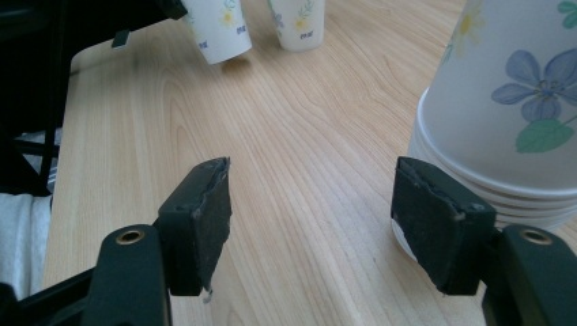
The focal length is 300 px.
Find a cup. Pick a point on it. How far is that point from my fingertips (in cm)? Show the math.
Where the fingertips would meet: at (311, 180), depth ≈ 11.2 cm
Cup: at (297, 14), depth ≈ 30.5 cm
Ahead = object depth − fingertip depth = 30.5 − 11.2 = 19.3 cm
Right of the fingertips ≈ 0.1 cm
Down from the fingertips ≈ -16.1 cm
Total distance = √(ahead² + right² + down²) = √(19.3² + 0.1² + (-16.1)²) = 25.1 cm
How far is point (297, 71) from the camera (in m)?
0.320
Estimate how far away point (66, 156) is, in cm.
29.4
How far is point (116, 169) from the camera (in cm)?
27.2
